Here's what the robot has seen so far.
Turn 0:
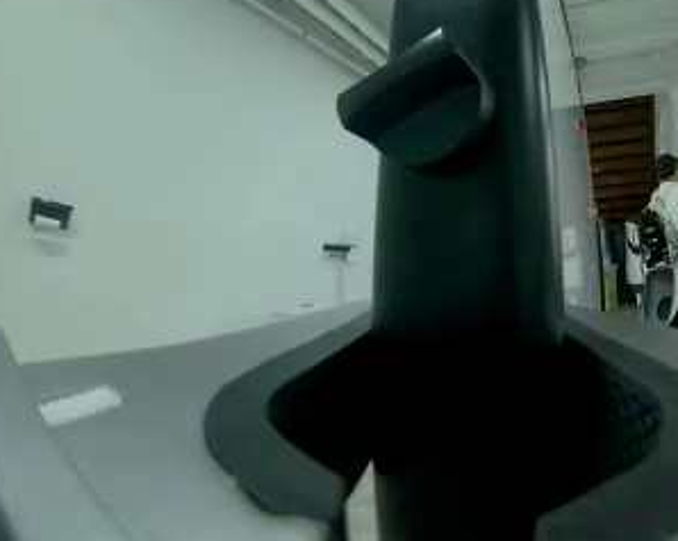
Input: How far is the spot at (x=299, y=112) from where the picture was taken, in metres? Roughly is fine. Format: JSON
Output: {"estimate_m": 2.1}
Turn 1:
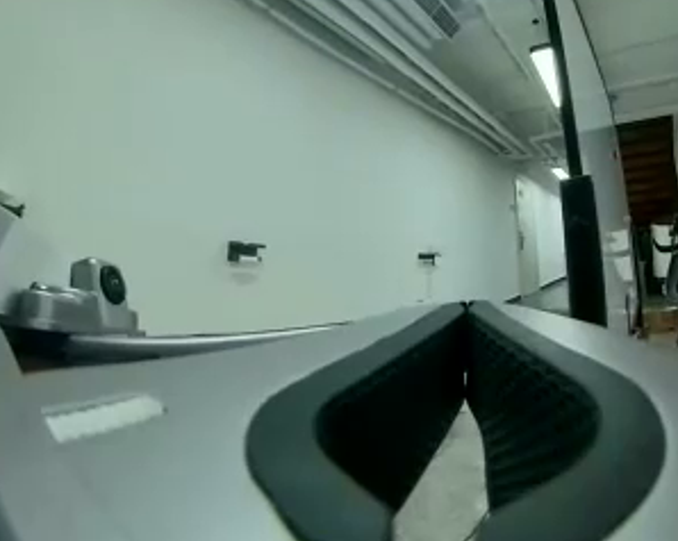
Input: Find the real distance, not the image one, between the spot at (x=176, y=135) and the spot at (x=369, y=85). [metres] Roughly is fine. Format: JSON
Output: {"estimate_m": 1.5}
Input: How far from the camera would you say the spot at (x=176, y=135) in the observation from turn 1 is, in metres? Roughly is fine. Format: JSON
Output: {"estimate_m": 1.6}
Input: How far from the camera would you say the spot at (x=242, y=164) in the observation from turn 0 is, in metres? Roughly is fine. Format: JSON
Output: {"estimate_m": 1.9}
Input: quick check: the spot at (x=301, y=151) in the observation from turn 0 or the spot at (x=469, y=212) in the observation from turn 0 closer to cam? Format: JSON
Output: {"estimate": "spot at (x=469, y=212) in the observation from turn 0"}
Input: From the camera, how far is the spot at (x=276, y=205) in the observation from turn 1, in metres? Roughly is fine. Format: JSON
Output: {"estimate_m": 2.0}
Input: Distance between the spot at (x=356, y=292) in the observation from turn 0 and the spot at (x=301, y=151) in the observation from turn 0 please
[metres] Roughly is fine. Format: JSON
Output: {"estimate_m": 1.1}
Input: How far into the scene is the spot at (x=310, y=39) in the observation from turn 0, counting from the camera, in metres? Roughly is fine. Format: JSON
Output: {"estimate_m": 2.0}
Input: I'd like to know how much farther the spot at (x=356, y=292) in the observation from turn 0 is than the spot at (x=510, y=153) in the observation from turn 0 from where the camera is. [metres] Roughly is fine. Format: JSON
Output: {"estimate_m": 2.5}
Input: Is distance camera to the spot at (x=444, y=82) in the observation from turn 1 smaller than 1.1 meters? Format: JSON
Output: {"estimate": false}
